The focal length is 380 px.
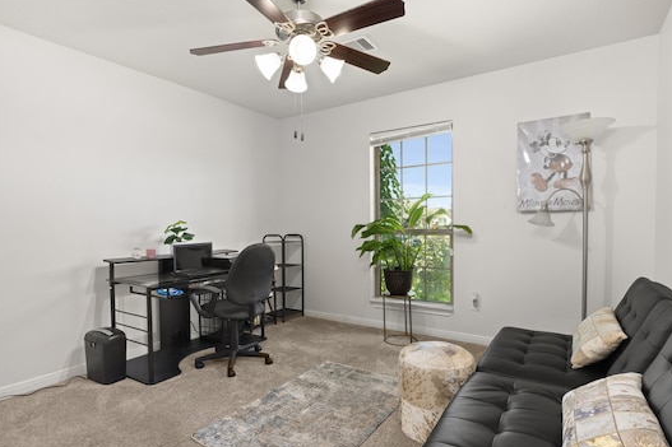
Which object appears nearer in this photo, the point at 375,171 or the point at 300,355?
the point at 300,355

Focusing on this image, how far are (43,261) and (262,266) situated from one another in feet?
5.24

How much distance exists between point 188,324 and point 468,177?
3.15 metres

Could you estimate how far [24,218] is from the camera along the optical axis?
2792 mm

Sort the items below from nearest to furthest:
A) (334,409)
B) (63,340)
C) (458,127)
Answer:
(334,409) → (63,340) → (458,127)

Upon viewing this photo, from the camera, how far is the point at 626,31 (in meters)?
2.86

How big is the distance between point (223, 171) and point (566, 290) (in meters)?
3.63

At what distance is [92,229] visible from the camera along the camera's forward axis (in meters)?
3.17

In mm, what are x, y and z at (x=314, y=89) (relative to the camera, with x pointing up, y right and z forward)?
(1382, -222, 4038)

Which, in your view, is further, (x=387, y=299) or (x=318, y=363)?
(x=387, y=299)

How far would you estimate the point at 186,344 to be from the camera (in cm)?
373

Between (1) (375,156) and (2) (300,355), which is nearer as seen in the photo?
(2) (300,355)

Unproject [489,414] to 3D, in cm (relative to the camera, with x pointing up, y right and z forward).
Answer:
(-78, 62, 153)

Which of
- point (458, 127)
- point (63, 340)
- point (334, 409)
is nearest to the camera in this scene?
point (334, 409)

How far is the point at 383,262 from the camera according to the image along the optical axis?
172 inches

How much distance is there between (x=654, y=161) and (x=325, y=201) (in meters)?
3.15

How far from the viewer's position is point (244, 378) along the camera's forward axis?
9.54 feet

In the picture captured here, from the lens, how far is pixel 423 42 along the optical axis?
9.88 feet

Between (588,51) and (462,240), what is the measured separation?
1891 mm

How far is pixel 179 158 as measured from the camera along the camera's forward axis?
387cm

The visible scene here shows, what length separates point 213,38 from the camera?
293cm

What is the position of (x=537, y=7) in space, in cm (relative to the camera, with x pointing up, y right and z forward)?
(140, 131, 253)

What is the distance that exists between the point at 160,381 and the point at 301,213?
2630mm
